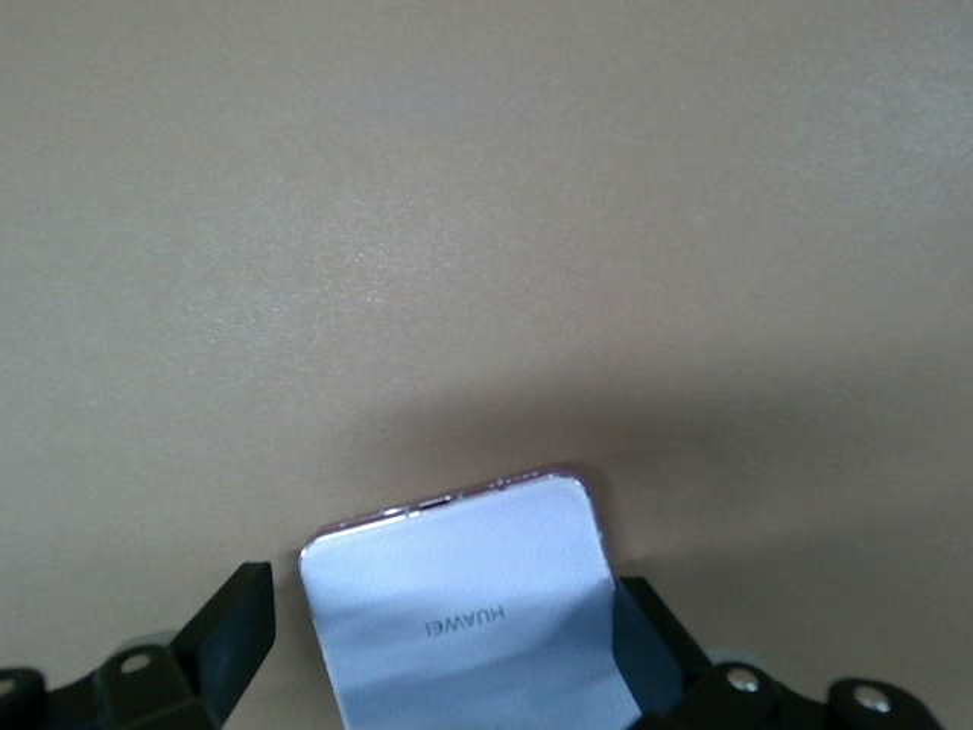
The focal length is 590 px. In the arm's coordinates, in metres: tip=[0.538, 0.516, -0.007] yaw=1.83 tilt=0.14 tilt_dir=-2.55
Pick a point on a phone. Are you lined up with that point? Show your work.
Phone: pixel (461, 604)
Going straight down, the gripper lands at: (451, 581)
Offset right in the image ≈ 0.004 m
Offset up in the image ≈ 0.001 m
Image right, in the arm's axes = (cos(yaw), sin(yaw)) = (cos(1.83), sin(1.83)) = (-0.256, 0.967)
Image up, in the arm's axes = (-sin(yaw), cos(yaw)) = (-0.967, -0.256)
Move = offset right × image right + offset up × image up = 0.004 × (-0.256, 0.967) + 0.001 × (-0.967, -0.256) = (-0.002, 0.004) m
Goal = tip + move = (0.538, 0.516) + (-0.002, 0.004) = (0.536, 0.520) m
Distance to move = √((-0.002)² + 0.004²) = 0.004 m
Lined up (within 0.02 m)? 0.004 < 0.02, so yes
